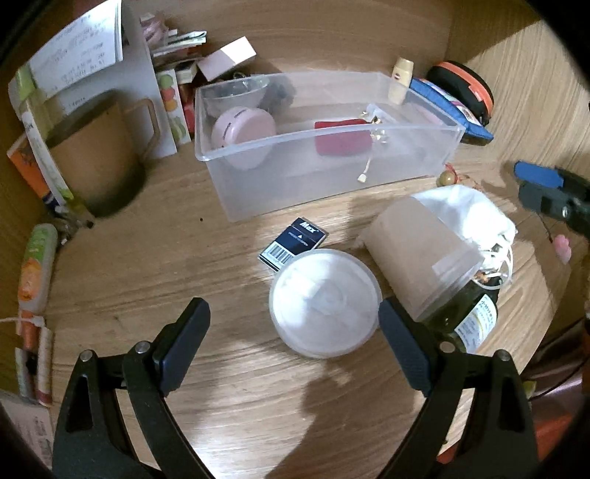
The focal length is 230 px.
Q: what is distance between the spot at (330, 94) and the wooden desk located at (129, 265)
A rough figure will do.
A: 327 mm
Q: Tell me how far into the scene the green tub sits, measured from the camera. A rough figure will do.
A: green tub not found
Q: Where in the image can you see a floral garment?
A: no floral garment in view
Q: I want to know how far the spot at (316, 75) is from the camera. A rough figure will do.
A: 244 mm
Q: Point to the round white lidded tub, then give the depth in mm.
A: (324, 302), 122 mm
